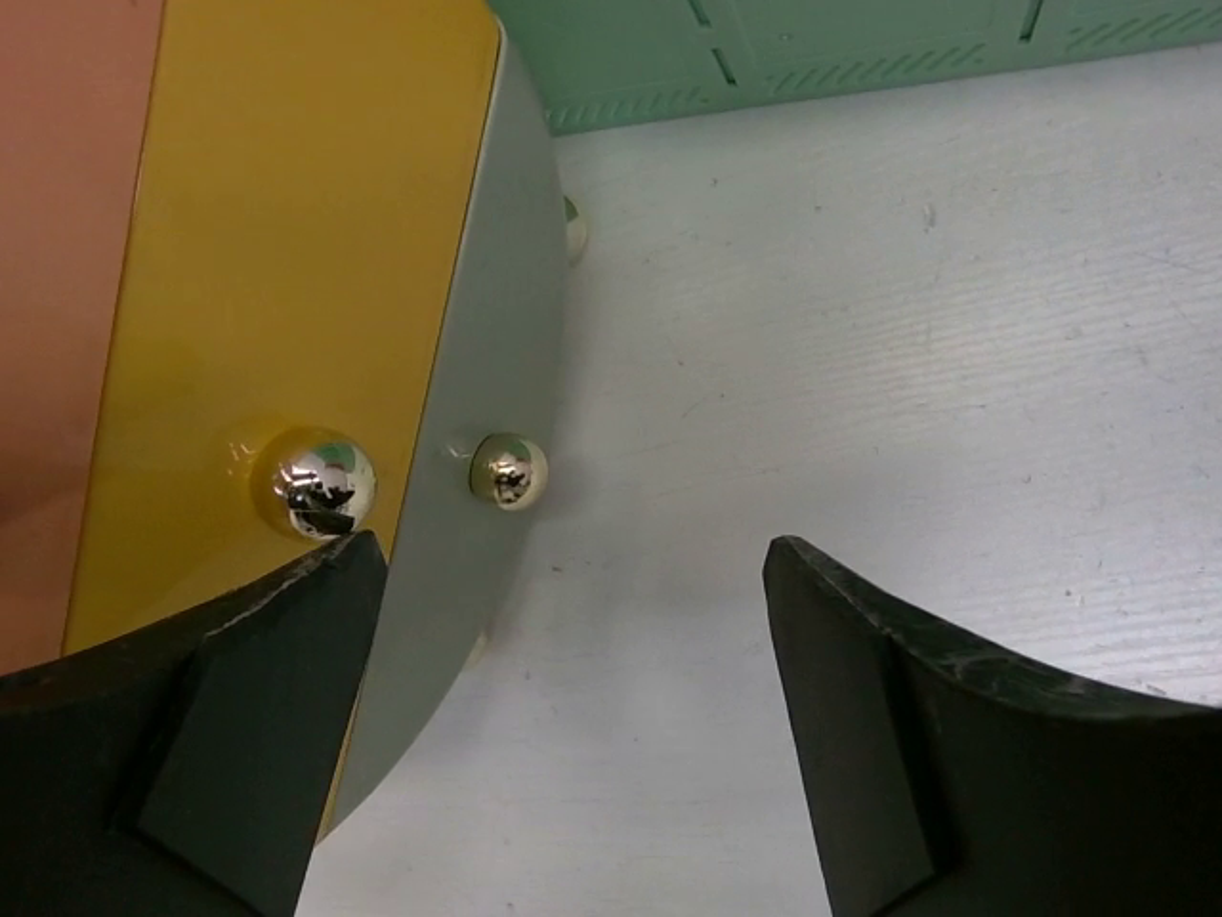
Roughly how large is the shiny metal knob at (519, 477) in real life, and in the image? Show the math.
True span ≈ 2.1 cm
Endpoints: (475, 455), (544, 489)
Apparent span = √((544 − 475)² + (489 − 455)²) = 77 px
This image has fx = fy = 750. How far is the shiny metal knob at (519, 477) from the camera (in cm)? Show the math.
Depth = focal length × true span ÷ apparent span = 750 × 2.1 ÷ 77 = 20.5 cm
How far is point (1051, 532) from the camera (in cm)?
21.8
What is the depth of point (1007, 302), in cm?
22.0
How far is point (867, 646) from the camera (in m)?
0.092
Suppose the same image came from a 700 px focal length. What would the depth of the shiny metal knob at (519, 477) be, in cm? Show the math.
Depth = focal length × true span ÷ apparent span = 700 × 2.1 ÷ 77 = 19.1 cm
